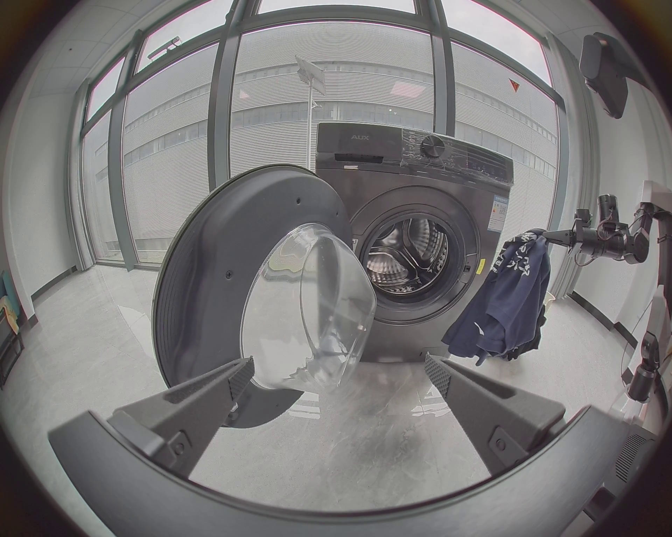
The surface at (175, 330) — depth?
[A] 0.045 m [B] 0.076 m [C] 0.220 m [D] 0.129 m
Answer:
D
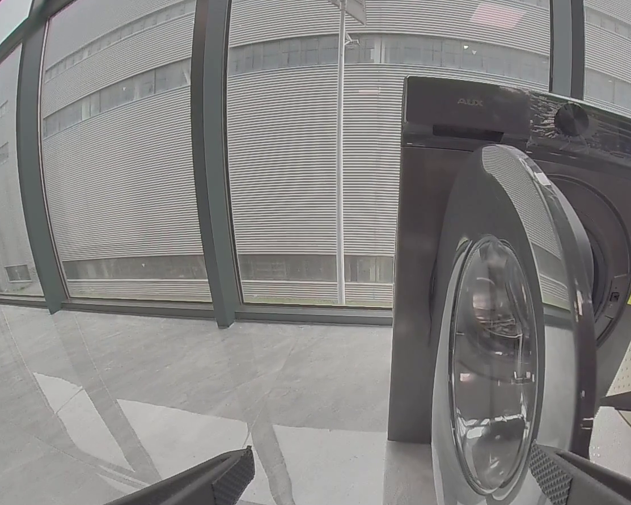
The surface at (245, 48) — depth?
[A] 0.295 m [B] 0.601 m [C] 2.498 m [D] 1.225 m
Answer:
D
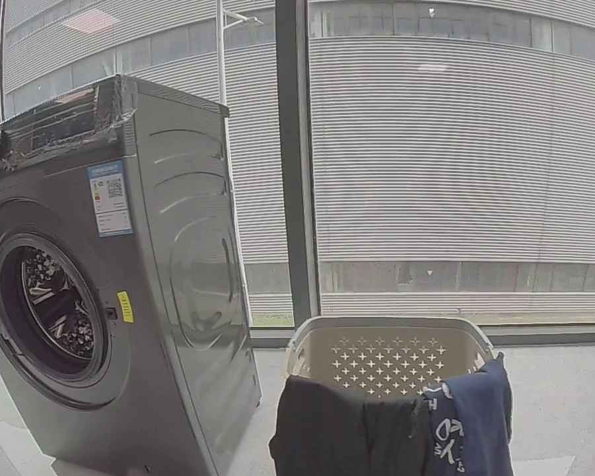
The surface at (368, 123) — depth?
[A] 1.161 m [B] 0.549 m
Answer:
A
